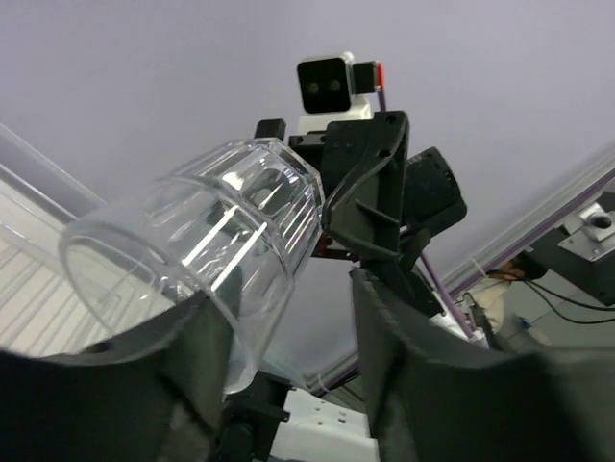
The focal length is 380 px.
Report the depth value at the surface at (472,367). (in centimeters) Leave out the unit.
4.1
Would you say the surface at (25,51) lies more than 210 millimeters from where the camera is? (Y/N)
Y.
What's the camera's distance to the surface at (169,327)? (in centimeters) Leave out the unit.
8.9
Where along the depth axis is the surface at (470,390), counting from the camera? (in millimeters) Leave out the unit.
42
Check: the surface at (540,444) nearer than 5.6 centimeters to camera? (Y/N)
Y.
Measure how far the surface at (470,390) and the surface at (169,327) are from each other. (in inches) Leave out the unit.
2.8
